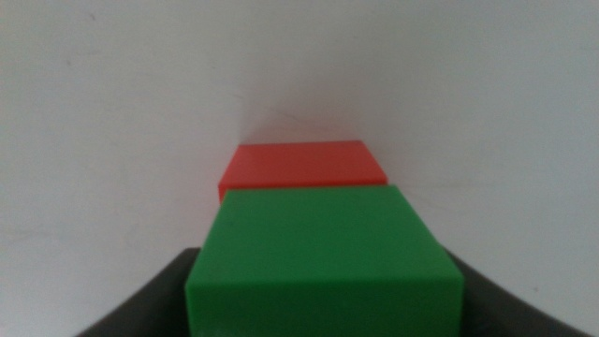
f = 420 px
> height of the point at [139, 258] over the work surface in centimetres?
Approximately 0 centimeters.
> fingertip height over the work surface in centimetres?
Approximately 6 centimeters.
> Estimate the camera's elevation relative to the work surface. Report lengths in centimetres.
Approximately 17 centimeters.
